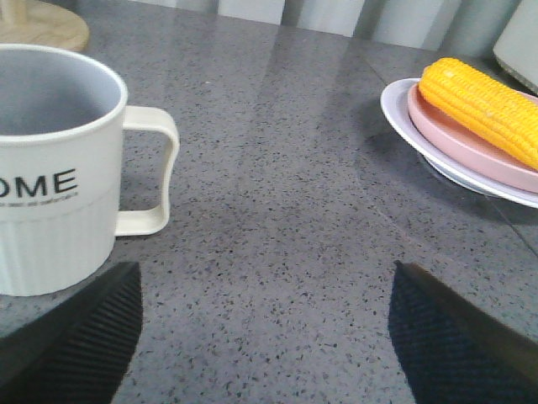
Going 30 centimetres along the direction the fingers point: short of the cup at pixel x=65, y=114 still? Nope
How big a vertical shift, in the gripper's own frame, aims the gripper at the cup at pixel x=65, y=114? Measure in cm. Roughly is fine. Up by 3 centimetres
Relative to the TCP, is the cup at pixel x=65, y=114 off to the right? Nope
